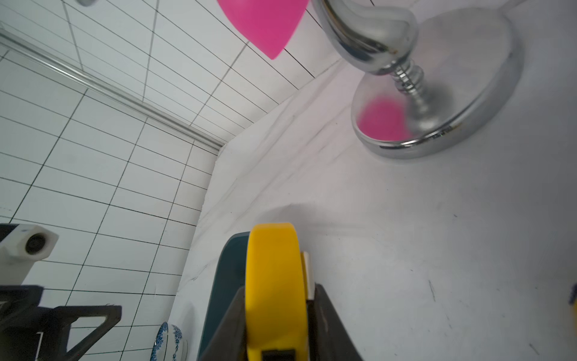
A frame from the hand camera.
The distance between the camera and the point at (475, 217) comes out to 0.155 metres.
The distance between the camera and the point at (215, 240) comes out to 0.556 metres.
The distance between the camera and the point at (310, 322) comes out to 0.077 metres.
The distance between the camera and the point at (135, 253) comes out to 0.649 metres.
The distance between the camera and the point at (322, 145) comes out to 0.328 metres.
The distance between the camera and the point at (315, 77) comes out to 0.417 metres.
